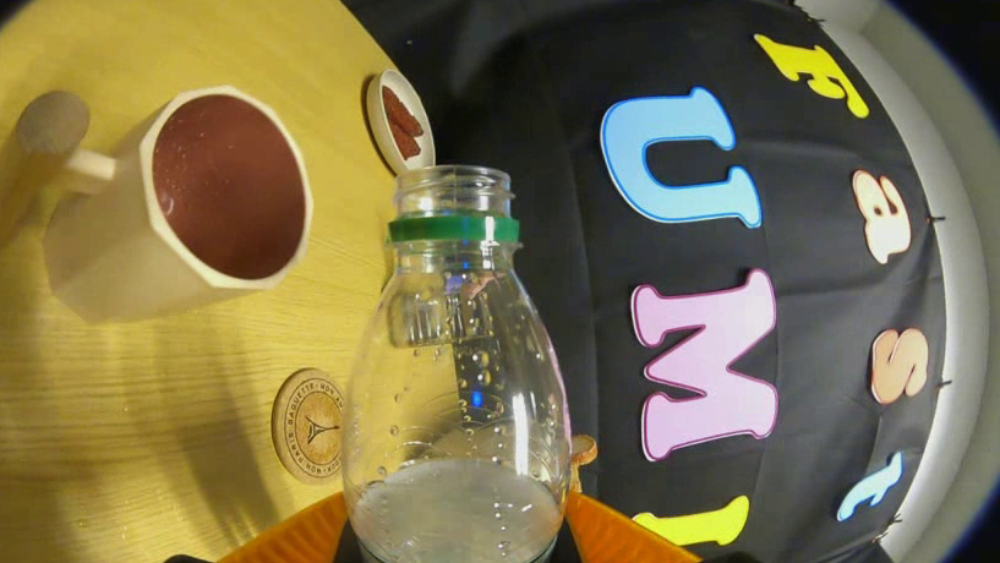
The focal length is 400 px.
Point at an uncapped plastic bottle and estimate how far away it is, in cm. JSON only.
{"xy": [455, 392], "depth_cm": 8.7}
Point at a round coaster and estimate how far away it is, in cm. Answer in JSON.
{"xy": [309, 425], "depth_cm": 25.8}
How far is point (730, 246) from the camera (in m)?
0.570
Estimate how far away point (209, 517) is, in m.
0.155
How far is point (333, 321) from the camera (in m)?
0.335
